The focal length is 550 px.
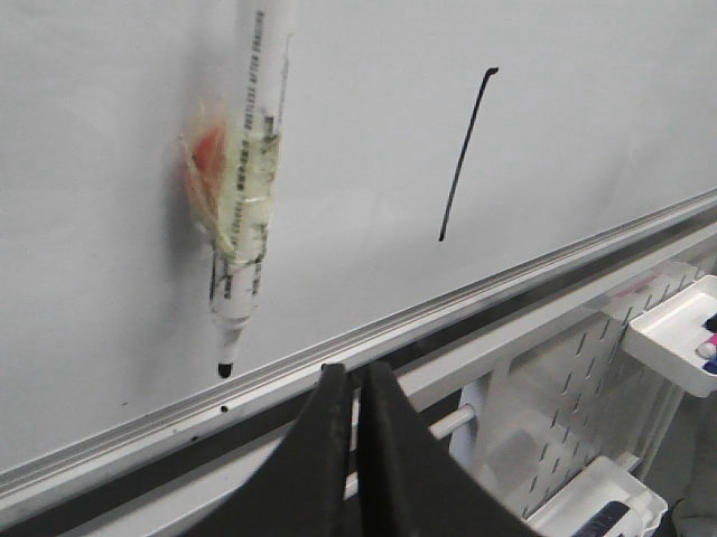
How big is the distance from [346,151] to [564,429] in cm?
43.8

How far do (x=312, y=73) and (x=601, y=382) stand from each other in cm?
47.5

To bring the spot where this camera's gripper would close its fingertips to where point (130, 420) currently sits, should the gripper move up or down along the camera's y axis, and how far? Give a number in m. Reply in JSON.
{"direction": "down", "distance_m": 0.025}

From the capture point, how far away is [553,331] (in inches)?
15.43

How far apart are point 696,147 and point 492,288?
0.243 m

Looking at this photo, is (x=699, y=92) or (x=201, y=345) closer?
(x=201, y=345)

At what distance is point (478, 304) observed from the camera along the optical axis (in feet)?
0.985

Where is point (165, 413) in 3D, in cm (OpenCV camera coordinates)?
(-6.7, 5.8, 19.3)

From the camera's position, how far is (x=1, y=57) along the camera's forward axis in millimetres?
127

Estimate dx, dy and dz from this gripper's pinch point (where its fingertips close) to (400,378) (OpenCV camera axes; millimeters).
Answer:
(22, 36, 173)

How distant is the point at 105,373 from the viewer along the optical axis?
0.174m

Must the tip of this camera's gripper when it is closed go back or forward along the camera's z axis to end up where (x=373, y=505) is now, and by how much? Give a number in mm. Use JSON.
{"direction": "back", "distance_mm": 36}

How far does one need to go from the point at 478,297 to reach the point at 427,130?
113 mm

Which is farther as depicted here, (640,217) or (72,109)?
(640,217)

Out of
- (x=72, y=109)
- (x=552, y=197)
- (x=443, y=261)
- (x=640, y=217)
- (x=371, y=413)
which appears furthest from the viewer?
(x=640, y=217)

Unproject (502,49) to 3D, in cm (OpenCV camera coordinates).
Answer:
(6.0, -8.2, 23.2)

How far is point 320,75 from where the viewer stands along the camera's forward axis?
182 mm

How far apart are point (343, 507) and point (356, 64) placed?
15.3 centimetres

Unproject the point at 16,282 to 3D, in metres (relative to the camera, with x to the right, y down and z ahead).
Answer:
(-0.091, 0.010, 0.148)

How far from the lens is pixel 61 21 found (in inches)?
5.18

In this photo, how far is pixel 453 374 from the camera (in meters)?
0.317

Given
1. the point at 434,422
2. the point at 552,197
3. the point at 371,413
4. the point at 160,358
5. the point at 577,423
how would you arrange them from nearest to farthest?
the point at 371,413
the point at 160,358
the point at 552,197
the point at 434,422
the point at 577,423

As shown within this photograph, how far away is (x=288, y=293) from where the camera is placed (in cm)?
21.0

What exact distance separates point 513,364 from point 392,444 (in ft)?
1.054

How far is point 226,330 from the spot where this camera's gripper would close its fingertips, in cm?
6.7

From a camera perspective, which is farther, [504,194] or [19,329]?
[504,194]

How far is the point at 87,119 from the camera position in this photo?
0.143 metres
